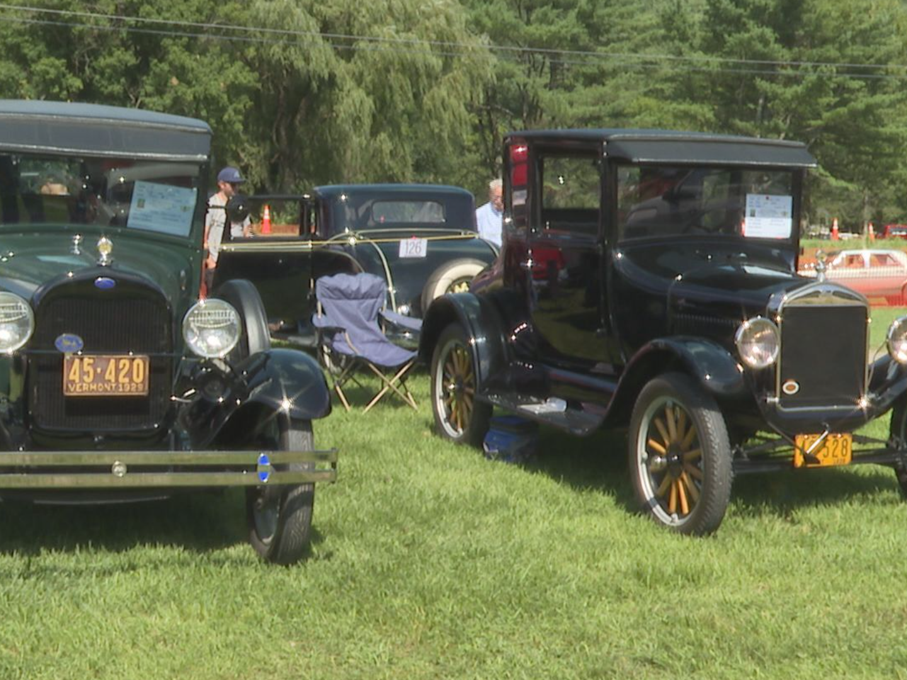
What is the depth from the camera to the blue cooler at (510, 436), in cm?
810.9
